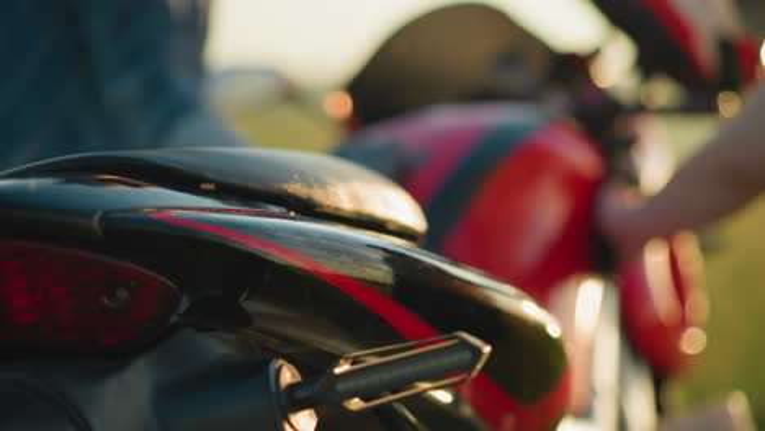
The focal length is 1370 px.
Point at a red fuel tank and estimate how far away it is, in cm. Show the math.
Location: (497, 185)
Endpoints: (376, 126), (589, 237)
Span in the image = √((589 − 376)² + (237 − 126)²) = 240 px
Actual span ≈ 36.0 cm
Distance from the camera = focal length × actual span ÷ span in the image = 1370 × 36.0 ÷ 240 = 205.5 cm
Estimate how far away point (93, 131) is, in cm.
253.7
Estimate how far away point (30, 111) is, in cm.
231.9
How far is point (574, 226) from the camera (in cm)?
209.8
